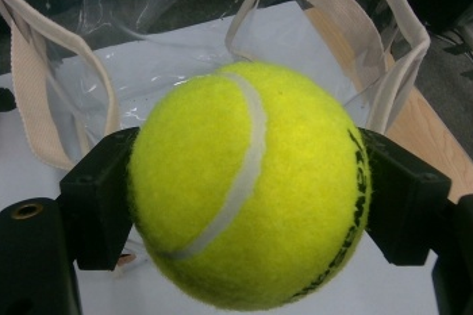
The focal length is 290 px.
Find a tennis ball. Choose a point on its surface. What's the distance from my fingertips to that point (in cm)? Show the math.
Where the fingertips would meet: pixel (243, 169), depth ~ 11.2 cm
Tennis ball: pixel (250, 185), depth ~ 6.2 cm
Forward = object depth - fingertip depth = 6.2 - 11.2 = -5.0 cm
Right of the fingertips ~ -0.2 cm
Down from the fingertips ~ 0.0 cm
Total distance = sqrt(forward**2 + right**2 + down**2) = sqrt((-5.0)**2 + (-0.2)**2 + 0.0**2) = 5.0 cm
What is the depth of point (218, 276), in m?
0.07
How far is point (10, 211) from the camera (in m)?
0.07
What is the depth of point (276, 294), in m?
0.07
